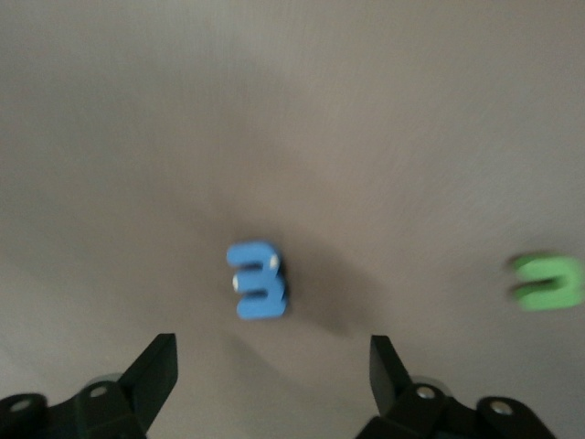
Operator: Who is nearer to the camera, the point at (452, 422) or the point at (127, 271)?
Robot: the point at (452, 422)
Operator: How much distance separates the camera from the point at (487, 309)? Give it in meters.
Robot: ~0.166 m
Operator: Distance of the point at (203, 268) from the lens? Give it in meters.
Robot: ~0.178 m
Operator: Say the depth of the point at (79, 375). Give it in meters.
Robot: ~0.200 m
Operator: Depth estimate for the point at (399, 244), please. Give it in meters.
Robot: ~0.164 m
